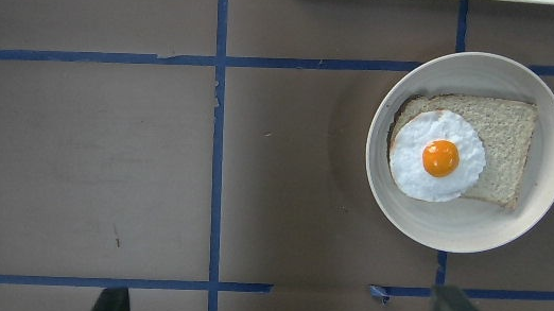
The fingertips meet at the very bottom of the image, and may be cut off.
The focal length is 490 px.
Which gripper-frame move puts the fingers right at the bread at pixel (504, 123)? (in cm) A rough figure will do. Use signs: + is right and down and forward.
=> (25, -2, 33)
